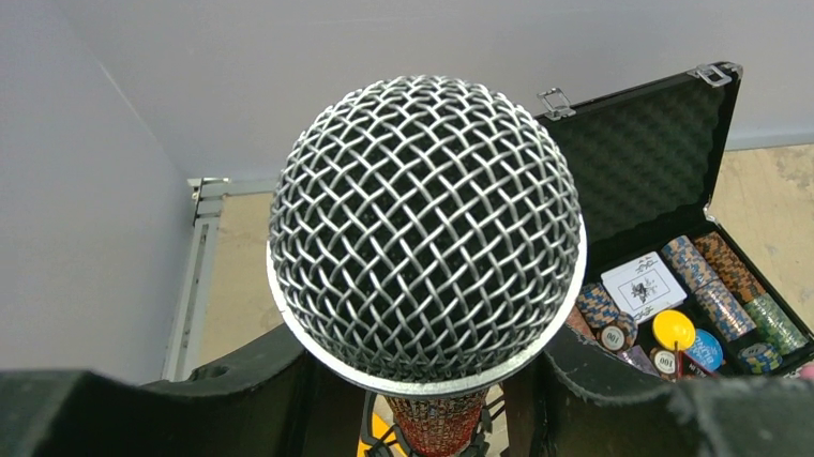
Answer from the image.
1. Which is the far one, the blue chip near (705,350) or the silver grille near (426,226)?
blue chip
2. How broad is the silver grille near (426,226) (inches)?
2
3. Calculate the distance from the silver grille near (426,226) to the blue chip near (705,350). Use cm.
59
